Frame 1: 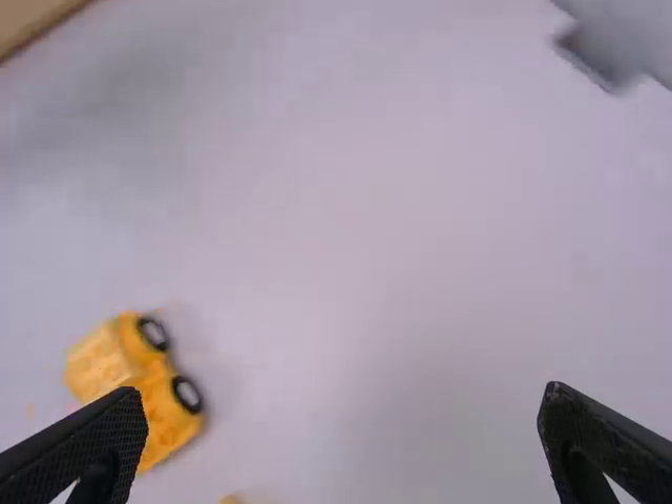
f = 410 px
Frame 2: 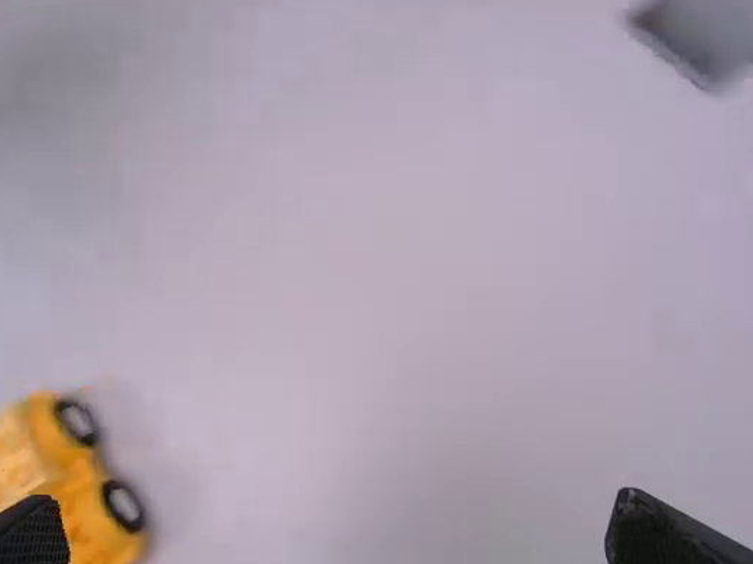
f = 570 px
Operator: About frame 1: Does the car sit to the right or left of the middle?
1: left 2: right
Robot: 1
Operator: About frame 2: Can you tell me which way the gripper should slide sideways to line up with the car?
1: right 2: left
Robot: 2
